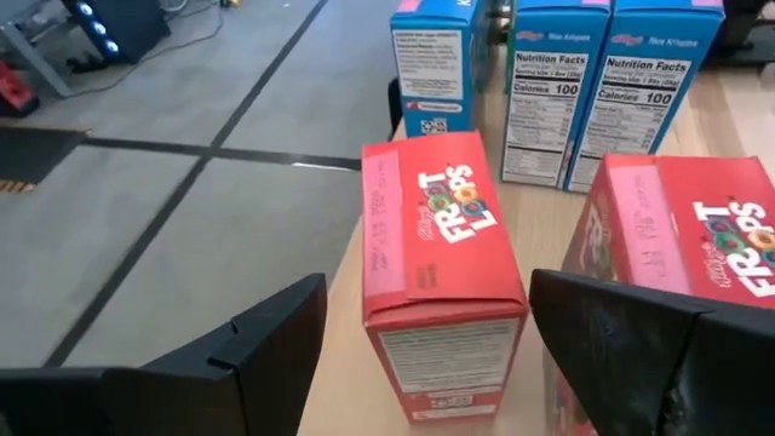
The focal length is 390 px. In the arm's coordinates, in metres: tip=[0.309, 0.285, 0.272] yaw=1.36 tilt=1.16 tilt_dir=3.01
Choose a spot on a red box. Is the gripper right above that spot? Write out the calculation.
Red box: pixel (673, 235)
Where the gripper would land: (427, 290)
Error right in the picture ≈ 0.066 m
Error up in the picture ≈ 0.006 m
Picture right, in the arm's axes = (cos(yaw), sin(yaw)) = (cos(1.36), sin(1.36)) = (0.209, 0.978)
Picture up, in the arm's axes = (-sin(yaw), cos(yaw)) = (-0.978, 0.209)
Move = error right × picture right + error up × picture up = 0.066 × (0.209, 0.978) + 0.006 × (-0.978, 0.209) = (0.008, 0.066) m
New position = tip + move = (0.309, 0.285) + (0.008, 0.066) = (0.317, 0.351) m
Length of the move = √(0.008² + 0.066²) = 0.066 m
Lined up (within 0.02 m)? 0.066 ≥ 0.02, so no
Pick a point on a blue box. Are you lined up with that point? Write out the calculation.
Blue box: pixel (561, 26)
Where the gripper would land: (427, 290)
Error right in the picture ≈ 0.077 m
Error up in the picture ≈ 0.137 m
Picture right, in the arm's axes = (cos(yaw), sin(yaw)) = (cos(1.36), sin(1.36)) = (0.209, 0.978)
Picture up, in the arm's axes = (-sin(yaw), cos(yaw)) = (-0.978, 0.209)
Move = error right × picture right + error up × picture up = 0.077 × (0.209, 0.978) + 0.137 × (-0.978, 0.209) = (-0.118, 0.104) m
New position = tip + move = (0.309, 0.285) + (-0.118, 0.104) = (0.191, 0.389) m
Length of the move = √((-0.118)² + 0.104²) = 0.157 m
Lined up (within 0.02 m)? 0.157 ≥ 0.02, so no
